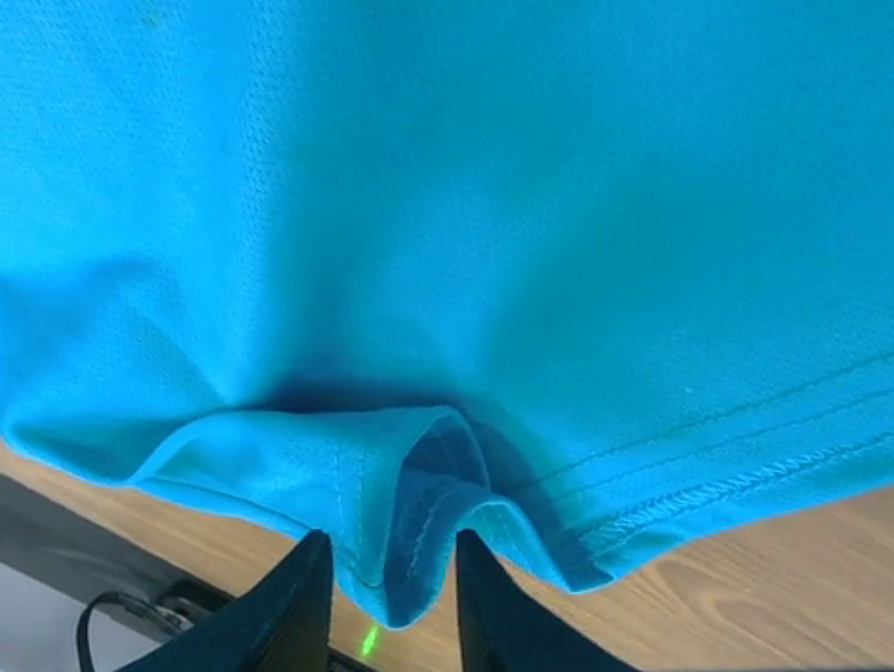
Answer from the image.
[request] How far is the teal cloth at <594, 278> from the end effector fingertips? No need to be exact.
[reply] Approximately 6 centimeters
